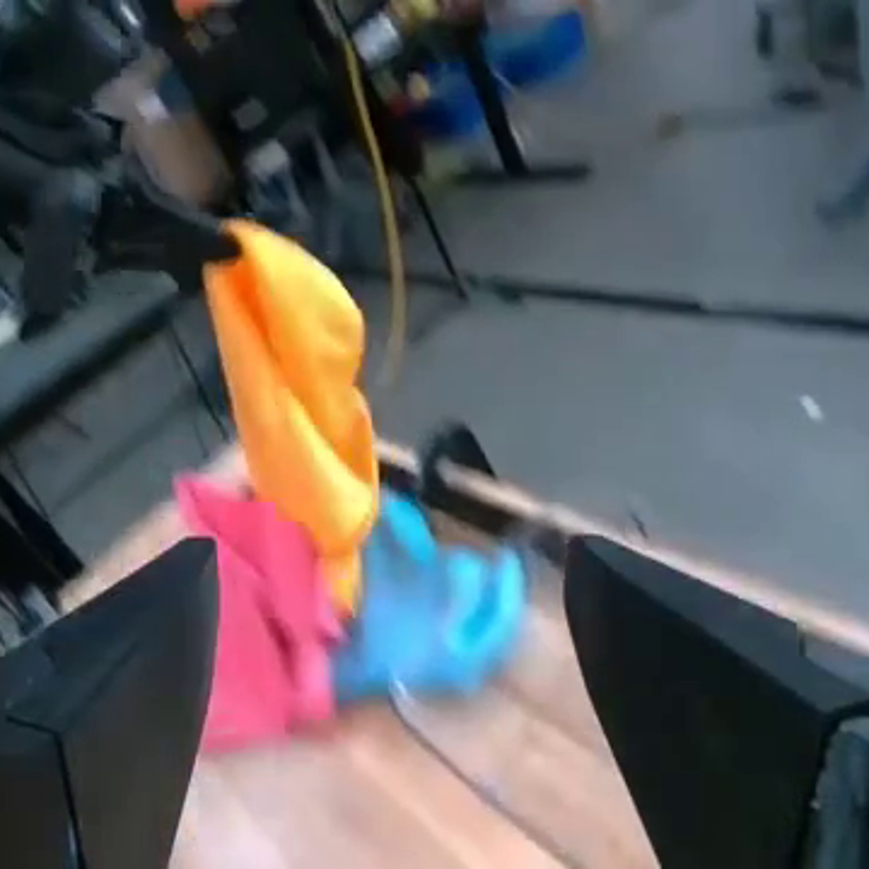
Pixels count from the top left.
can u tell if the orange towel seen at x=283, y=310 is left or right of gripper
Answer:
left
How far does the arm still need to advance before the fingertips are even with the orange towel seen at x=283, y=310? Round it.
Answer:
32 cm
